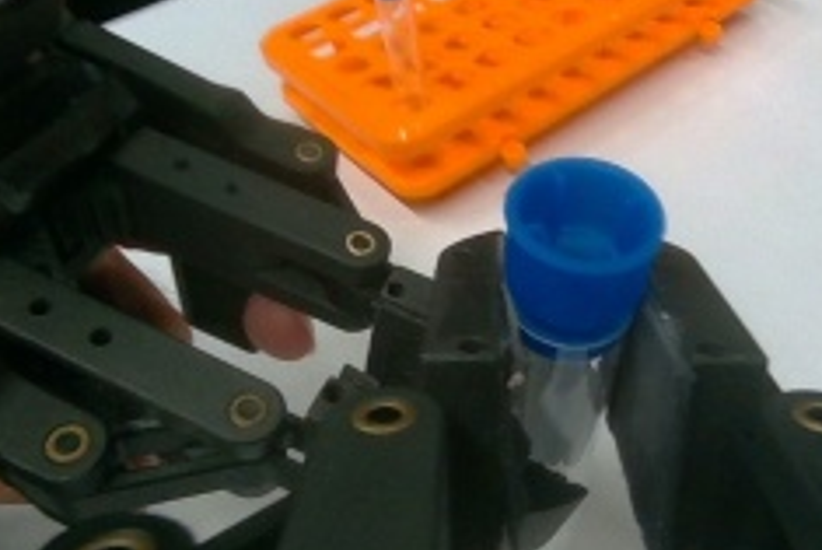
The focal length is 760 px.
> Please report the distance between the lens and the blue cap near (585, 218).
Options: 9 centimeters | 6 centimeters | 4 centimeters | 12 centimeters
9 centimeters
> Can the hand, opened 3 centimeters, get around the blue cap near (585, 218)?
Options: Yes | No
Yes
